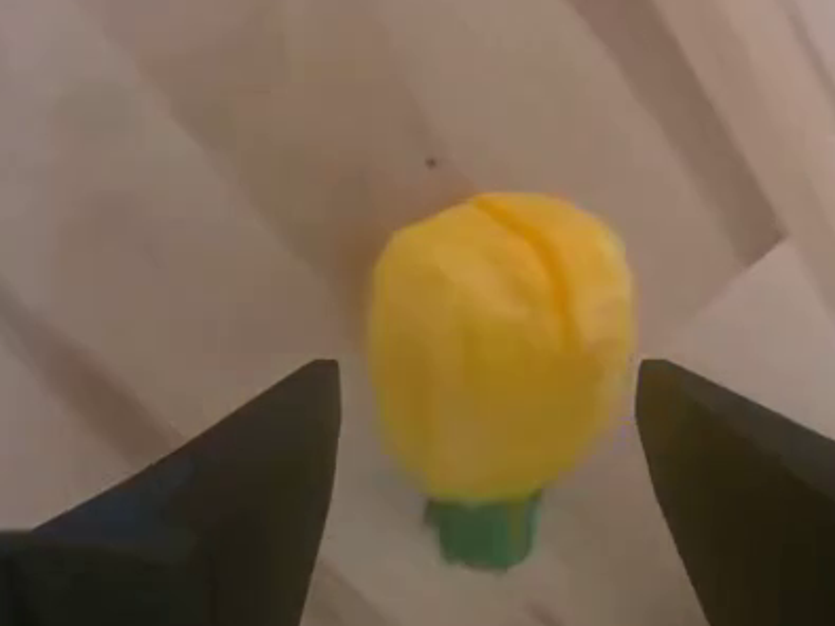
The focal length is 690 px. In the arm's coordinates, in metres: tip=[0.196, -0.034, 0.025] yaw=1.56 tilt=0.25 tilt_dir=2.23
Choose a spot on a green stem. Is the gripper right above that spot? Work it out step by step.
Green stem: at (487, 531)
Spot straight below the gripper: (486, 361)
Offset right in the image ≈ 0.005 m
Offset up in the image ≈ -0.043 m
Image right, in the arm's axes = (cos(yaw), sin(yaw)) = (cos(1.56), sin(1.56)) = (0.011, 1.000)
Image up, in the arm's axes = (-sin(yaw), cos(yaw)) = (-1.000, 0.011)
Move = offset right × image right + offset up × image up = 0.005 × (0.011, 1.000) + (-0.043) × (-1.000, 0.011) = (0.043, 0.005) m
New position = tip + move = (0.196, -0.034) + (0.043, 0.005) = (0.239, -0.029) m
Length of the move = √(0.043² + 0.005²) = 0.043 m
Lined up (within 0.02 m)? 0.043 ≥ 0.02, so no
